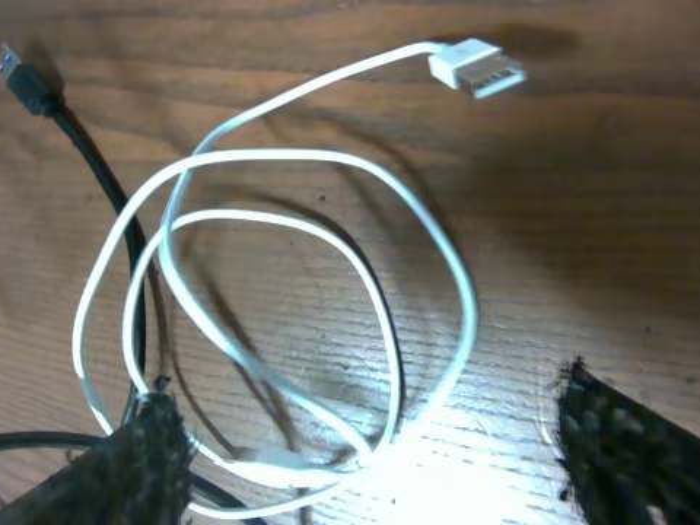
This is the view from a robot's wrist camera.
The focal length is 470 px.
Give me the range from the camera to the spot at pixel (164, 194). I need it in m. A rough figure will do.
0.19

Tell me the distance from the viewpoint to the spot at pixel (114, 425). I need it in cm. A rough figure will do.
21

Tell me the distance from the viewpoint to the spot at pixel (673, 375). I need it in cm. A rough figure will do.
13

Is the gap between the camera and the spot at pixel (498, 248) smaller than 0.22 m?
Yes.

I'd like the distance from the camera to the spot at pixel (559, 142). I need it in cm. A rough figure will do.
13

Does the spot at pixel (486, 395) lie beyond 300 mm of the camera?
No.

